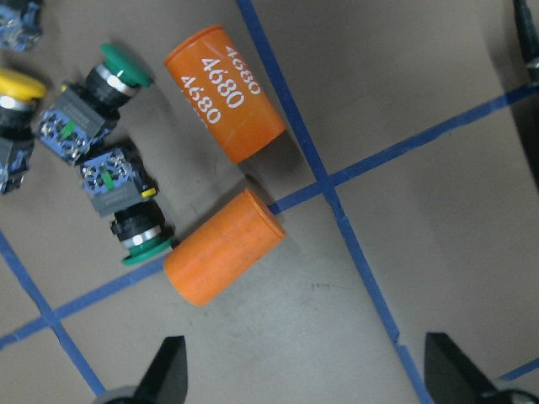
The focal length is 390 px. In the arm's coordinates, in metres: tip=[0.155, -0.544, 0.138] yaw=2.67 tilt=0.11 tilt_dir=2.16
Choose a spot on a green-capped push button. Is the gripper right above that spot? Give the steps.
Green-capped push button: pixel (120, 63)
Going straight down, the gripper lands at: (270, 244)
Gap right in the picture ≈ -0.096 m
Gap up in the picture ≈ 0.132 m
Picture right, in the arm's axes = (cos(yaw), sin(yaw)) = (cos(2.67), sin(2.67)) = (-0.891, 0.454)
Picture up, in the arm's axes = (-sin(yaw), cos(yaw)) = (-0.454, -0.891)
Move = gap right × picture right + gap up × picture up = -0.096 × (-0.891, 0.454) + 0.132 × (-0.454, -0.891) = (0.026, -0.161) m
New position = tip + move = (0.155, -0.544) + (0.026, -0.161) = (0.181, -0.705) m
Length of the move = √(0.026² + (-0.161)²) = 0.163 m
Lined up (within 0.02 m)? 0.163 ≥ 0.02, so no
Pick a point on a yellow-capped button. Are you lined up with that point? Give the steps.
Yellow-capped button: pixel (19, 86)
Going straight down, the gripper lands at: (270, 244)
Gap right in the picture ≈ -0.162 m
Gap up in the picture ≈ 0.119 m
Picture right, in the arm's axes = (cos(yaw), sin(yaw)) = (cos(2.67), sin(2.67)) = (-0.891, 0.454)
Picture up, in the arm's axes = (-sin(yaw), cos(yaw)) = (-0.454, -0.891)
Move = gap right × picture right + gap up × picture up = -0.162 × (-0.891, 0.454) + 0.119 × (-0.454, -0.891) = (0.090, -0.180) m
New position = tip + move = (0.155, -0.544) + (0.090, -0.180) = (0.245, -0.724) m
Length of the move = √(0.090² + (-0.180)²) = 0.201 m
Lined up (within 0.02 m)? 0.201 ≥ 0.02, so no
